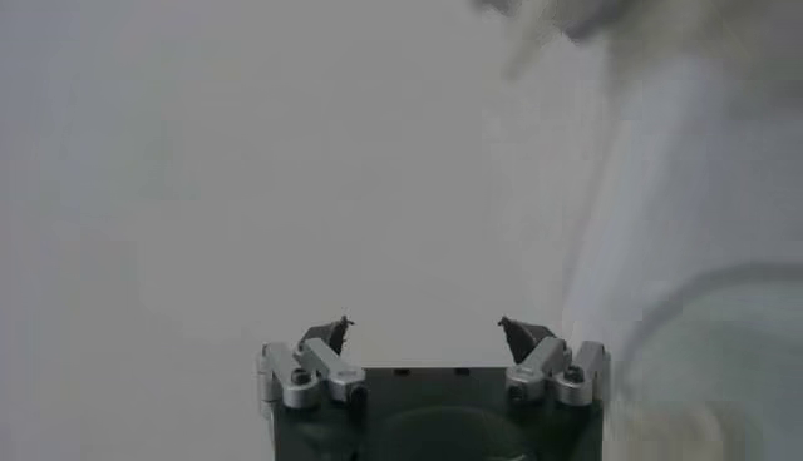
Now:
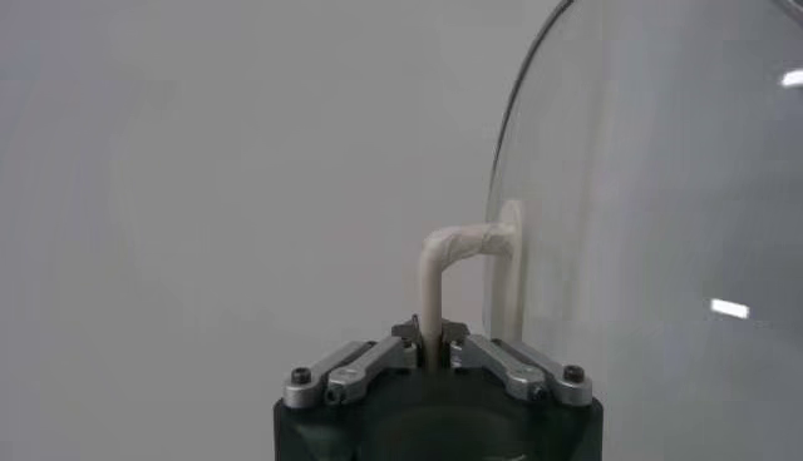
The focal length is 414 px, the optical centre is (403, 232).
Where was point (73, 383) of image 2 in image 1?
[43, 379]
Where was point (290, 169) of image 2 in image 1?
[275, 215]
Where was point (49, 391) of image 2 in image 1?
[19, 383]
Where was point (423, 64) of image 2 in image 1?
[403, 143]
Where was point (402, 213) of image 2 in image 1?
[367, 267]
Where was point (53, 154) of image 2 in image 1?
[69, 172]
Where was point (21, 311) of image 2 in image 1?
[10, 306]
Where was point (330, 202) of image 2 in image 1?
[306, 248]
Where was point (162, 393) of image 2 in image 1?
[125, 399]
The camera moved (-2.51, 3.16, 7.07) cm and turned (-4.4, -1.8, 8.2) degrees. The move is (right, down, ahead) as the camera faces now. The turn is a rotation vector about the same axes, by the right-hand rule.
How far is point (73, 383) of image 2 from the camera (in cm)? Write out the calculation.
In image 1: (43, 379)
Lens distortion: small
With the camera's turn undone = (43, 379) rotated by (4.4, 1.8, -8.2) degrees = (96, 387)
Disparity in x = 96 − 73 = 23 px
Pixels from centre = 96 − 403 = -307 px
Depth = (focal length × move right − pixels from centre × move ahead) / disparity = (414 × (-2.51) − (-307) × 7.07) / 23 = (-1039.14 − (-2170.49)) / 23 = 1131.35 / 23 = 49.2 cm
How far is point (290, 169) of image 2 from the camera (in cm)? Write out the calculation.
In image 1: (275, 215)
Lens distortion: small
With the camera's turn undone = (275, 215) rotated by (4.4, 1.8, -8.2) degrees = (285, 201)
Disparity in y = 201 − 169 = 32 px
Pixels from centre = 201 − 232 = -31 px
Depth = (focal length × move down − pixels from centre × move ahead) / disparity = (414 × 3.16 − (-31) × 7.07) / 32 = (1308.24 − (-219.17)) / 32 = 1527.41 / 32 = 47.7 cm
